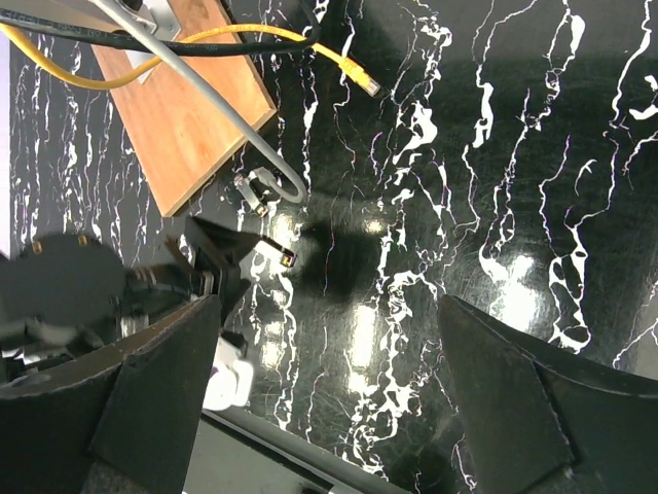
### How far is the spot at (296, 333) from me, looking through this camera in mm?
Approximately 453 mm.

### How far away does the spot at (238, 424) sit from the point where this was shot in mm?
Approximately 515 mm.

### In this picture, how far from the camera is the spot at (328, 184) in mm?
Approximately 418 mm.

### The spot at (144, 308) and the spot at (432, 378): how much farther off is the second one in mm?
Approximately 75 mm.

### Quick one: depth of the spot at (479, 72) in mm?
Approximately 336 mm.

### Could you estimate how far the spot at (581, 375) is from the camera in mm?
Approximately 75 mm.

